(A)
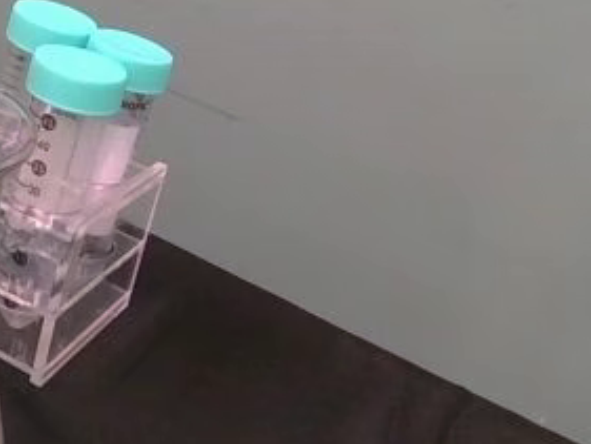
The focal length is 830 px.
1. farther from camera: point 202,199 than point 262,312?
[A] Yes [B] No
[A] Yes
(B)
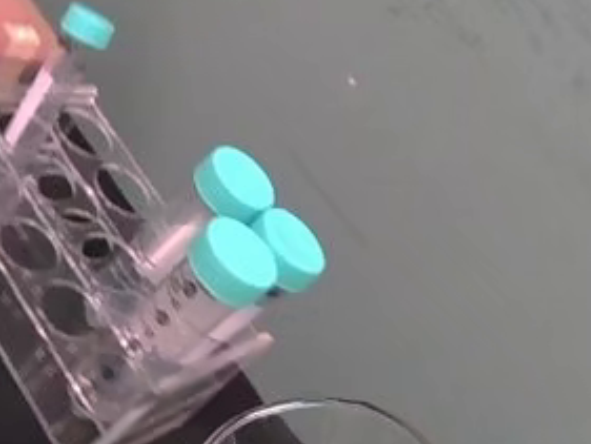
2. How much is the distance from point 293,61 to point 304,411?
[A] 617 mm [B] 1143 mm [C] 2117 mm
[A] 617 mm
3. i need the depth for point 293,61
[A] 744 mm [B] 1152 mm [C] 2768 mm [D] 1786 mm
[A] 744 mm
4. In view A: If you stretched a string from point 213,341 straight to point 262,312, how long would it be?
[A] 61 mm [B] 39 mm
[B] 39 mm
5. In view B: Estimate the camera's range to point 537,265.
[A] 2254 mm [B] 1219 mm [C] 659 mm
[C] 659 mm
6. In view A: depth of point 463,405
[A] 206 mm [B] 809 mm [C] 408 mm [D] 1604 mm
[C] 408 mm
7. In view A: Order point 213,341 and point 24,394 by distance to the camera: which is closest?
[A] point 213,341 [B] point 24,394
[B] point 24,394
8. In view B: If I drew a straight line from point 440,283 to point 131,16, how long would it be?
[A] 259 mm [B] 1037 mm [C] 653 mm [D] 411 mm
[D] 411 mm
